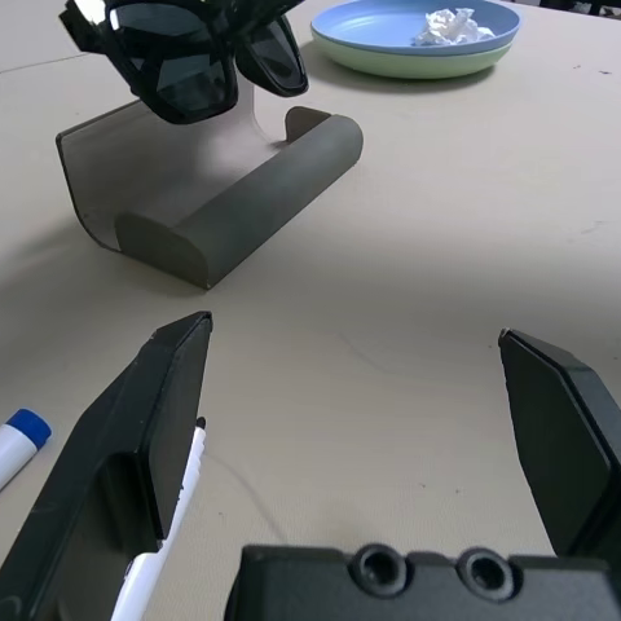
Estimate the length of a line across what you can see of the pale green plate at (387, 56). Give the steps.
Physical size ≈ 15.1 cm
Endpoints: (324, 52), (494, 63)
Apparent size = √((494 - 324)² + (63 - 52)²) = 170 px
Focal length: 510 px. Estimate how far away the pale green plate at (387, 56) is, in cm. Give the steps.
Distance = focal length · physical size / apparent size = 510 · 15.1 / 170 = 45.3 cm
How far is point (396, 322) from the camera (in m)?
0.229
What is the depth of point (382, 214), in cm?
29.0
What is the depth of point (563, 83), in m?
0.444
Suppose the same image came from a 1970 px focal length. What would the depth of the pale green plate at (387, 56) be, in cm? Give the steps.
Distance = focal length · physical size / apparent size = 1970 · 15.1 / 170 = 175.0 cm
